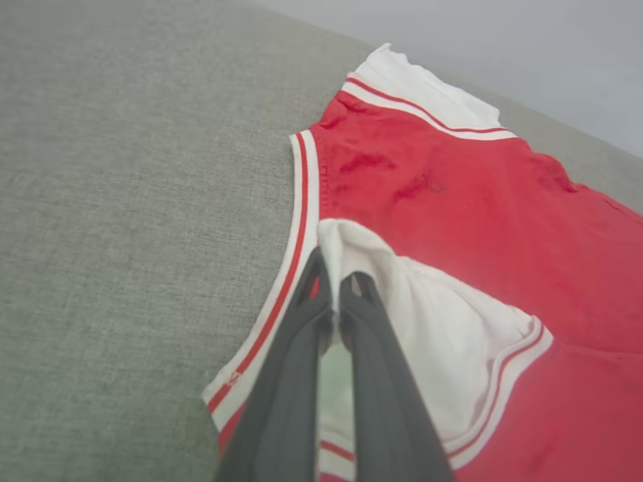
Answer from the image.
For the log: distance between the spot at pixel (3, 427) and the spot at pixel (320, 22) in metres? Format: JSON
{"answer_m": 0.56}
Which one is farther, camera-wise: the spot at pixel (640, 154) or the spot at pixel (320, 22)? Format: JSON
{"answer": "spot at pixel (640, 154)"}
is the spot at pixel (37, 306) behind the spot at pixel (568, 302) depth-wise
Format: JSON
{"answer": false}
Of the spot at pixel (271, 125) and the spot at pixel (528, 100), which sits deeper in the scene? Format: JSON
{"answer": "spot at pixel (528, 100)"}
